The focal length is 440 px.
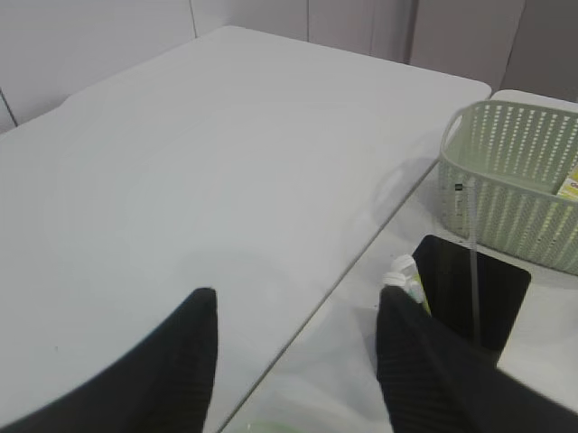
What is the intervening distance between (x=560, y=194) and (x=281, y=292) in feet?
1.063

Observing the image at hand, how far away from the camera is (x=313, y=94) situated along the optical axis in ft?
2.433

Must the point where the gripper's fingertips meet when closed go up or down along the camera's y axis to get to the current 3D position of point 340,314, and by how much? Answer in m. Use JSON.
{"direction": "down", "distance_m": 0.071}

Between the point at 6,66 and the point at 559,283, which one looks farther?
the point at 6,66

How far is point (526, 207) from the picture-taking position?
40.2 centimetres

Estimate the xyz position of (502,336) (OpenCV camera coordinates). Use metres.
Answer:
(0.146, 0.093, 0.308)

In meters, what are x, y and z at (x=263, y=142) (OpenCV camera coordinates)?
(-0.038, -0.085, 0.634)

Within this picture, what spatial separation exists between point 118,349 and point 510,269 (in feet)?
1.056

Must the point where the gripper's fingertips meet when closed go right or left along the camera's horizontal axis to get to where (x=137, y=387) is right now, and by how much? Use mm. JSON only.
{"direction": "left", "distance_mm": 27}

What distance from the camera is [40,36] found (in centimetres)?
70.3

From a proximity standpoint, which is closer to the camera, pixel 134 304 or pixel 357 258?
pixel 134 304

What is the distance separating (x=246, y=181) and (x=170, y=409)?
49.1 centimetres

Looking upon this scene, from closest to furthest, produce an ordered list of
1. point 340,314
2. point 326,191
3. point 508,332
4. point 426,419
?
point 426,419 < point 508,332 < point 340,314 < point 326,191

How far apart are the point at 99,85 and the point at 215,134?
0.986 ft

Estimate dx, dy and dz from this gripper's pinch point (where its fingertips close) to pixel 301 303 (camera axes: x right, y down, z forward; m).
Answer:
(0.008, 0.063, 0.292)

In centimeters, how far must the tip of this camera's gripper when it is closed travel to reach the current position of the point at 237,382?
26.8

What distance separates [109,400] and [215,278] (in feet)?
1.249

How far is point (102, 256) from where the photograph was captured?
0.476m

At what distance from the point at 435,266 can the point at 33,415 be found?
0.299 metres

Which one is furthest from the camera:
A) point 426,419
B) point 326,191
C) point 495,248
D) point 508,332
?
point 326,191

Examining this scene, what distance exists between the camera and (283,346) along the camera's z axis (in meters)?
0.380

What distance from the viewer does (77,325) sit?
0.407 meters

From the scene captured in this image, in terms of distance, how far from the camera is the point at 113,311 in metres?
0.418

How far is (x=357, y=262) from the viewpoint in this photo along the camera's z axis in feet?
1.477

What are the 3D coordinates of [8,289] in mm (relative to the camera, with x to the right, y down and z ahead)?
(-279, 87, 444)

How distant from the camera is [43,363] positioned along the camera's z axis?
37.9 cm
